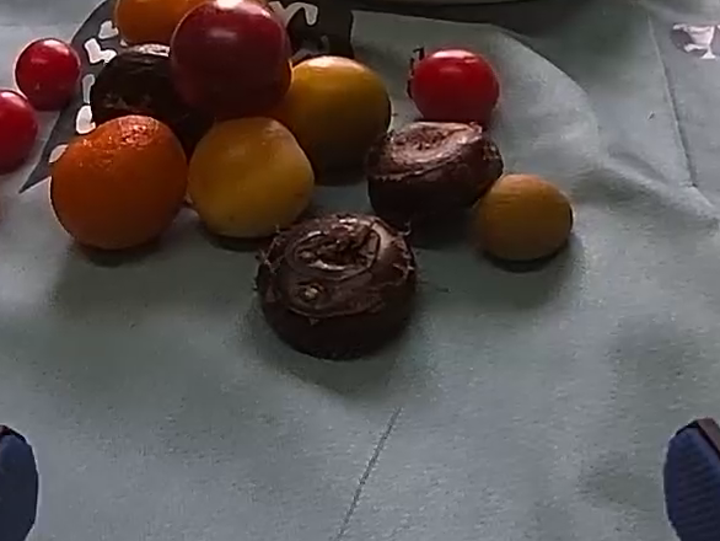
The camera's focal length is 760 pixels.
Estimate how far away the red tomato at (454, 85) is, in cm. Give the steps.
True span ≈ 3.3 cm
Edge pixels: (407, 82), (499, 89)
Span in pixels = √((499 - 407)² + (89 - 82)²) = 92 px
Distance from the camera = focal length × true span / span in pixels = 760 × 3.3 / 92 = 27.3 cm
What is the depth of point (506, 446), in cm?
16.6
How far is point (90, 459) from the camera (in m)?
0.170
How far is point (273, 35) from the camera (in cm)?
22.4
